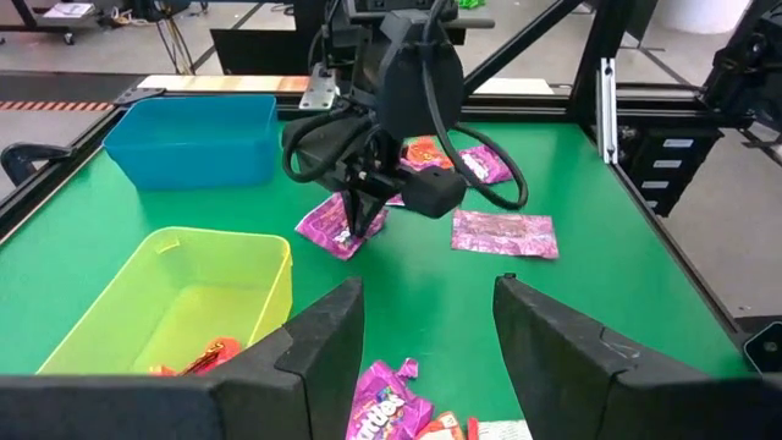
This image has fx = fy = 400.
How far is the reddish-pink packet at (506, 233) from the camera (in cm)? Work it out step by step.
Actual size ≈ 11.0 cm
Edges: (453, 229), (554, 238)
Size in the image = sqrt((554 - 453)^2 + (238 - 229)^2) = 101 px
Depth = focal length * actual size / size in the image = 400 * 11.0 / 101 = 43.6 cm
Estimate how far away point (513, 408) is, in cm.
29.5
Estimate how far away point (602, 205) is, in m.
0.475
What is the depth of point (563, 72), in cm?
272.2
